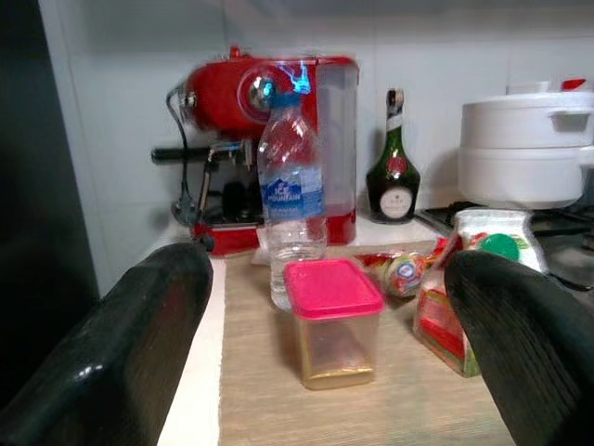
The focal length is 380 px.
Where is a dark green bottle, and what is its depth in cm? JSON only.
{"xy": [393, 165], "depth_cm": 66.7}
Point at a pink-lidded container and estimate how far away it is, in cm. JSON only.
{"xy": [332, 321], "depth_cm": 25.4}
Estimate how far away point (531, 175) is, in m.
0.557
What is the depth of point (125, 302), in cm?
6.5
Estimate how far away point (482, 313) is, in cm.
8.3
